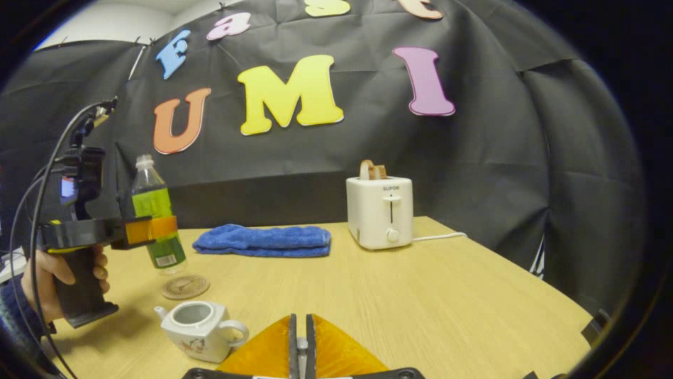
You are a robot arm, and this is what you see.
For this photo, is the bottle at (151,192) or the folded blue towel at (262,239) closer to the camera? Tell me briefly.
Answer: The bottle, by the look of it.
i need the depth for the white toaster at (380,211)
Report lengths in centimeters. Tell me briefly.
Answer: It's 46.0 cm away.
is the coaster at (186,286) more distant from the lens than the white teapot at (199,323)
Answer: Yes
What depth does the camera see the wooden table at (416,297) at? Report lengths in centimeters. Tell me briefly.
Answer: Estimated at 26.4 cm.
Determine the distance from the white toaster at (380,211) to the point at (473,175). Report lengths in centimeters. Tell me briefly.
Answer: Roughly 40.7 cm.
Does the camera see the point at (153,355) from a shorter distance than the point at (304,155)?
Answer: Yes
